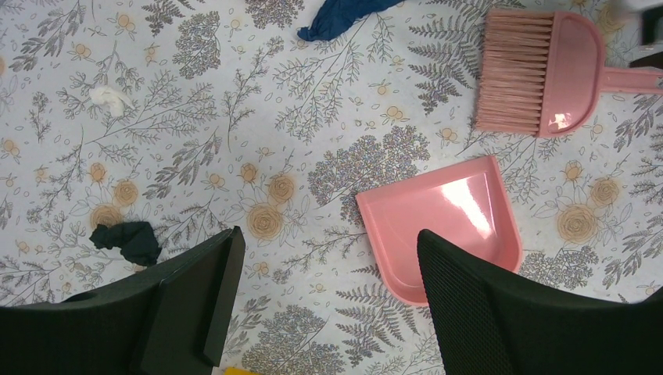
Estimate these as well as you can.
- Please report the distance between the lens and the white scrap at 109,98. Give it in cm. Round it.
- 35cm.
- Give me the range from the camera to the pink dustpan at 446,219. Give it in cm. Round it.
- 35cm.
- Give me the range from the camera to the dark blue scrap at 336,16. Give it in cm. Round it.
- 33cm.
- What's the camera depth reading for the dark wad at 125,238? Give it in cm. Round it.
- 37cm.
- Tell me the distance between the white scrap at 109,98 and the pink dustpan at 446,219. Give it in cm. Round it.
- 38cm.
